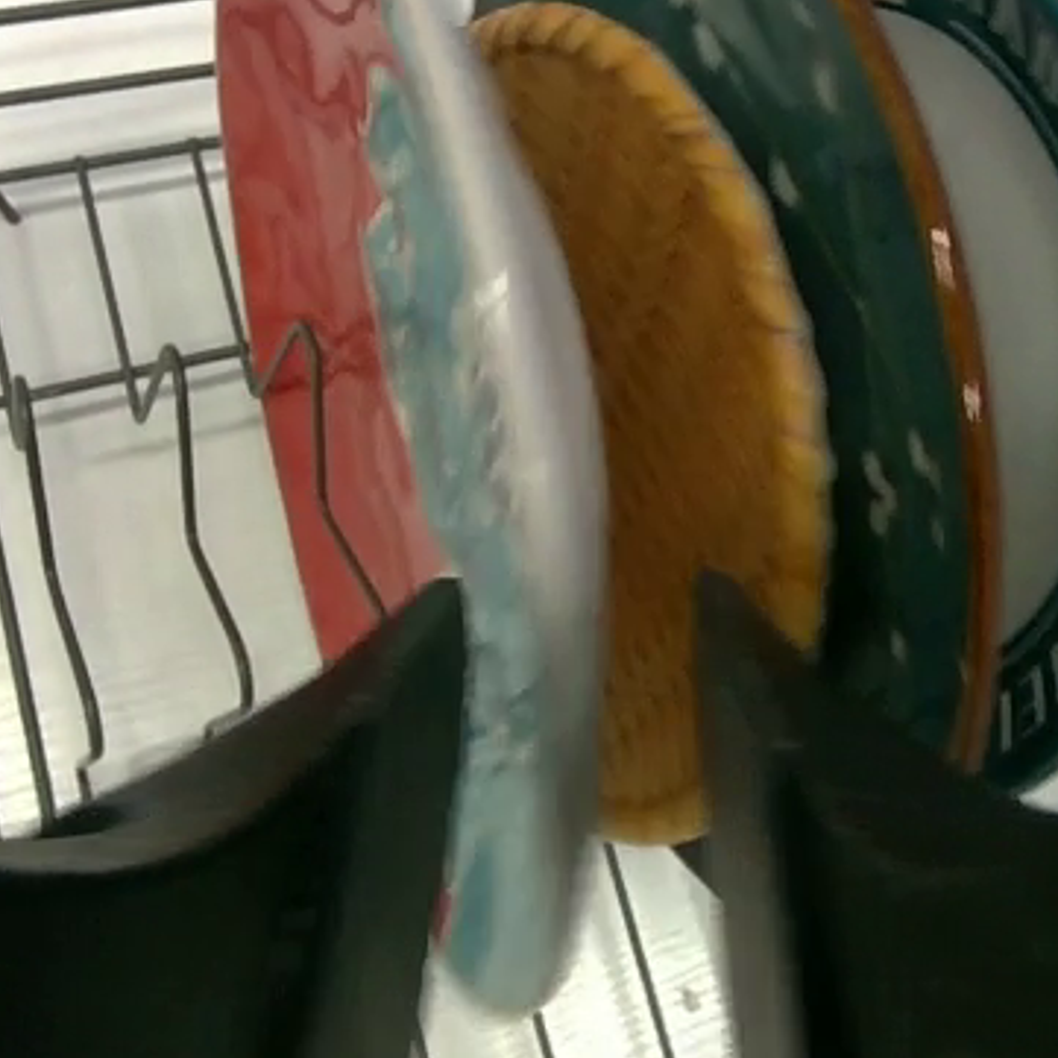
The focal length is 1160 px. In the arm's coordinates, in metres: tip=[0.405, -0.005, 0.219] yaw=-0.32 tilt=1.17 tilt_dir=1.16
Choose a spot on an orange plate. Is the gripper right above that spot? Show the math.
Orange plate: at (687, 414)
Going straight down, the gripper lands at: (581, 600)
Offset right in the image ≈ 0.026 m
Offset up in the image ≈ 0.039 m
Image right, in the arm's axes = (cos(yaw), sin(yaw)) = (cos(-0.32), sin(-0.32)) = (0.949, -0.315)
Image up, in the arm's axes = (-sin(yaw), cos(yaw)) = (0.315, 0.949)
Move = offset right * image right + offset up * image up = 0.026 * (0.949, -0.315) + 0.039 * (0.315, 0.949) = (0.037, 0.029) m
Goal = tip + move = (0.405, -0.005) + (0.037, 0.029) = (0.442, 0.024) m
Distance to move = sqrt(0.037^2 + 0.029^2) = 0.047 m
Lined up (within 0.02 m)? 0.047 >= 0.02, so no
